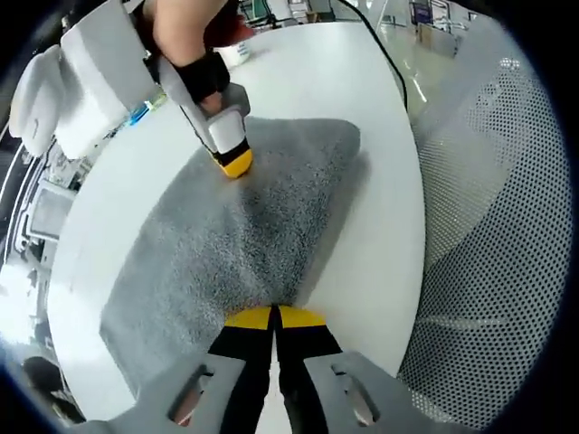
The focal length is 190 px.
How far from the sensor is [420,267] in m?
0.109

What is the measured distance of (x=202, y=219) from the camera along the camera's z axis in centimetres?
15.7

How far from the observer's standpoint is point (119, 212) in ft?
0.810

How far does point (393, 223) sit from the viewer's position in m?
0.129

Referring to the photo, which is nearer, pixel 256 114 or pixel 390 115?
pixel 390 115

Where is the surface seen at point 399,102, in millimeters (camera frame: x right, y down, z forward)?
(162, -162, 190)

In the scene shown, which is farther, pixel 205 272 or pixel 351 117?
pixel 351 117

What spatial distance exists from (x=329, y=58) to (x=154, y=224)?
0.467 metres

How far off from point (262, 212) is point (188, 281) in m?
0.084

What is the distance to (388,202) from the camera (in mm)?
137

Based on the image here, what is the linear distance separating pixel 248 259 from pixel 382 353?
0.117 metres

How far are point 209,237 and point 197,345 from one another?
9.1cm

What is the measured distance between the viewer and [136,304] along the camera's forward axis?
0.141 m

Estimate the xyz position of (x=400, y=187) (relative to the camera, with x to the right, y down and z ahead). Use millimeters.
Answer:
(101, -28, 140)

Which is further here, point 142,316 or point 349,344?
point 142,316

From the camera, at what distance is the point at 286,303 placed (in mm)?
119

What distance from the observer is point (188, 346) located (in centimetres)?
11.7
